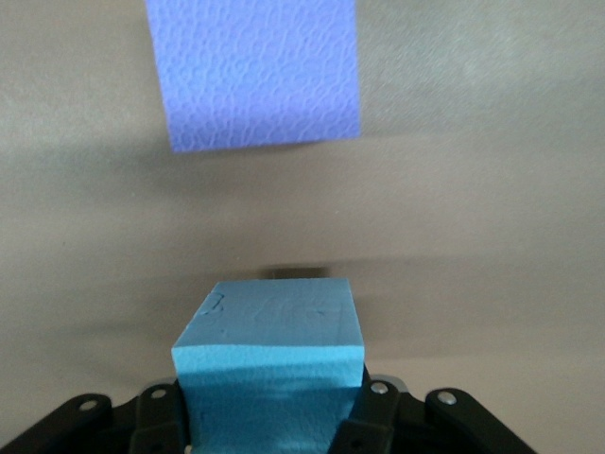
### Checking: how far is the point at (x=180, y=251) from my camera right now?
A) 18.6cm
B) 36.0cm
A

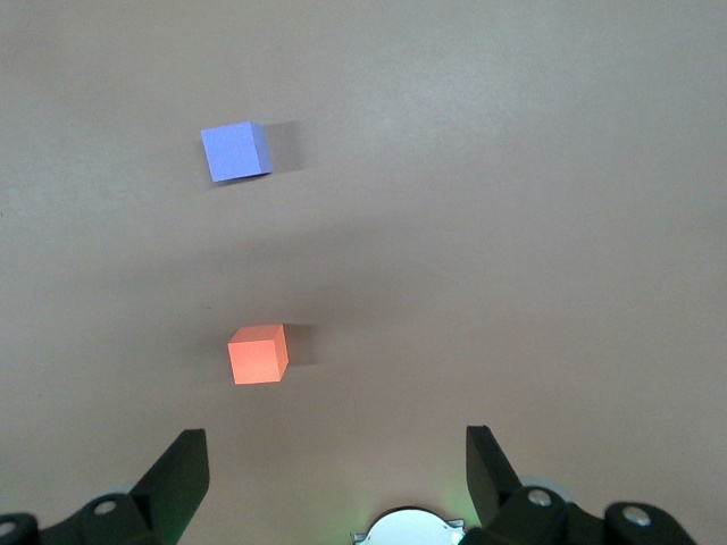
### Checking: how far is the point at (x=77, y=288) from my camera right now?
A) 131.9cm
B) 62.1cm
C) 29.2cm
B

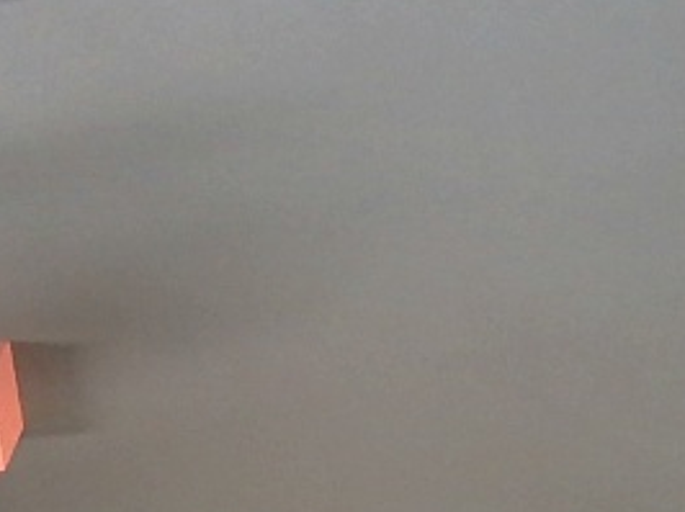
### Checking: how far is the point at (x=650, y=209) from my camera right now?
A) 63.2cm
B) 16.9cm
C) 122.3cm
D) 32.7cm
A

